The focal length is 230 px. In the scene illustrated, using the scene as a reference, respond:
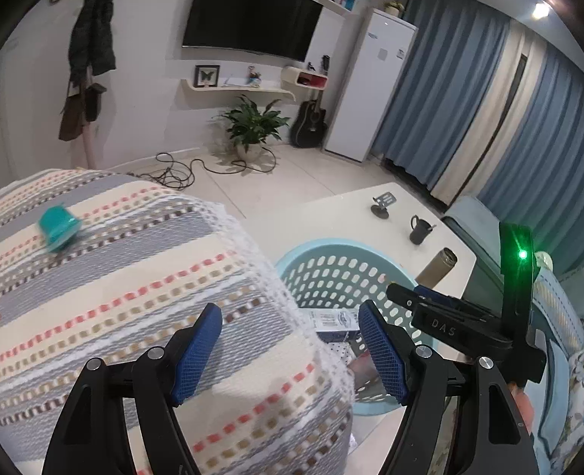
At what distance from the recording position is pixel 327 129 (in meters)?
2.379

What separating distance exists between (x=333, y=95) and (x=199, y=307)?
104.75 inches

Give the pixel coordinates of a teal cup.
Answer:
(59, 224)

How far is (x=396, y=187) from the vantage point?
1282 mm

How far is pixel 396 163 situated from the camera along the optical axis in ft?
7.782

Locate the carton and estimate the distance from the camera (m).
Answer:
(333,321), 0.408 m

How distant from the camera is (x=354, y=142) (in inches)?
90.05

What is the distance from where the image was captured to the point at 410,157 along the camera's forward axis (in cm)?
226.4

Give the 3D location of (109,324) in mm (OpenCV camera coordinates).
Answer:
(-139, 64, 129)

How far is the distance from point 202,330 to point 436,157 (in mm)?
2580

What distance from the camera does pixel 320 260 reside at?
0.385 m

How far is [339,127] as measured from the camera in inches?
86.71

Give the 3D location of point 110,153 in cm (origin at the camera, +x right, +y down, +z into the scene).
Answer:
(-127.9, -61.1, 121.6)

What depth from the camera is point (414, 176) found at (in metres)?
2.357

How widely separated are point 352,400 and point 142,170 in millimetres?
1834

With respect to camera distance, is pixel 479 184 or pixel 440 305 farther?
pixel 479 184

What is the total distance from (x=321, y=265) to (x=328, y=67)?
7.751 feet

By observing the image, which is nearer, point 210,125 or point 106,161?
point 106,161

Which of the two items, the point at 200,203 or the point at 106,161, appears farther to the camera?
the point at 106,161
